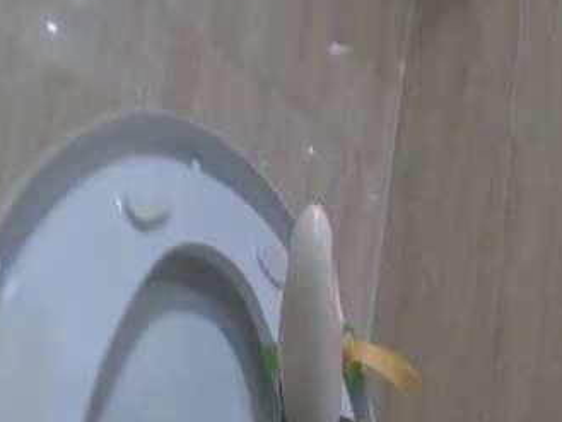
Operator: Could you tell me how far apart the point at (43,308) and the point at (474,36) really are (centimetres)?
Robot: The Euclidean distance from the point at (43,308) to the point at (474,36) measures 97 cm.
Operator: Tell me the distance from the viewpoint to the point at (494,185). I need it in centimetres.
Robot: The point at (494,185) has a depth from the camera of 101 cm.
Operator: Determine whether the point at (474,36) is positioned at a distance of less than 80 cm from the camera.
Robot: No
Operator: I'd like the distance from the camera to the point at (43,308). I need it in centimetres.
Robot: The camera sees the point at (43,308) at a depth of 40 cm.
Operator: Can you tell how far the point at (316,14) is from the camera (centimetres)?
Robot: The point at (316,14) sits 111 cm from the camera.
